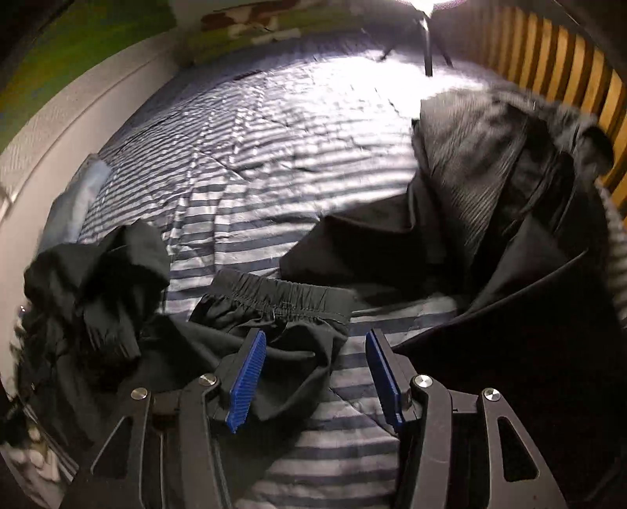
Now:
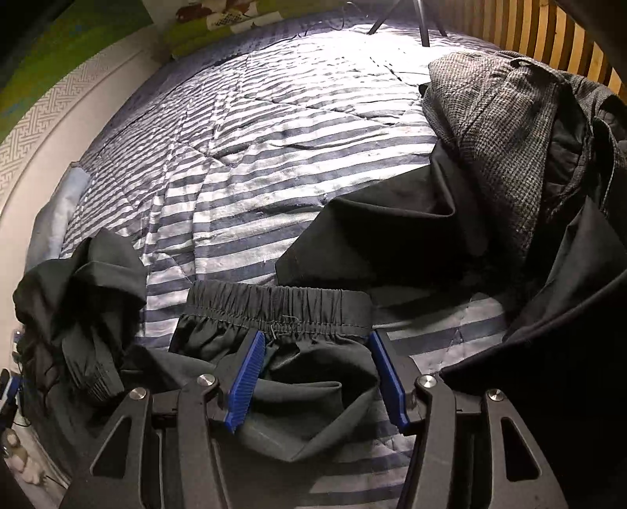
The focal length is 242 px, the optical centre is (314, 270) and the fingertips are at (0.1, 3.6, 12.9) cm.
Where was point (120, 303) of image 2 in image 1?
[145, 283]
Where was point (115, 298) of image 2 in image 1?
[143, 278]
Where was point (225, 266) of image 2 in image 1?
[239, 260]
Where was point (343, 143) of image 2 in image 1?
[340, 169]
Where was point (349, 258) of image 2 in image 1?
[335, 260]
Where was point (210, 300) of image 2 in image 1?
[229, 284]
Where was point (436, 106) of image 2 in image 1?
[421, 140]
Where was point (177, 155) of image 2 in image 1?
[200, 164]
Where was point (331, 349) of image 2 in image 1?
[312, 329]
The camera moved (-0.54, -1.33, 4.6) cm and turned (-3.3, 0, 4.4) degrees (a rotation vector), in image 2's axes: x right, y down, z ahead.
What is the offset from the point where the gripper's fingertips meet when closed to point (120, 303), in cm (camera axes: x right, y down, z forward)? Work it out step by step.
Match in image 1: (145, 283)
Lens distortion: too large to triangulate
Depth ≈ 14.0 cm
Right of the camera ≈ -15.0 cm
Down from the camera ≈ 2.5 cm
Offset = (right, down, depth) - fingertips = (-15.0, 2.5, 14.0) - (0.1, 3.6, 12.9) = (-15.1, -1.1, 1.1) cm
Would the fingertips close on that exact spot? no
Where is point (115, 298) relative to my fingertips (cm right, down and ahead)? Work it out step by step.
Match in image 1: (143, 278)
Lens distortion: too large to triangulate
Depth ≈ 13.5 cm
Right of the camera ≈ -15.0 cm
Down from the camera ≈ 2.1 cm
Offset = (right, down, depth) - fingertips = (-15.0, 2.1, 13.5) - (0.1, 3.6, 12.9) = (-15.1, -1.5, 0.6) cm
Would the fingertips close on that exact spot? no
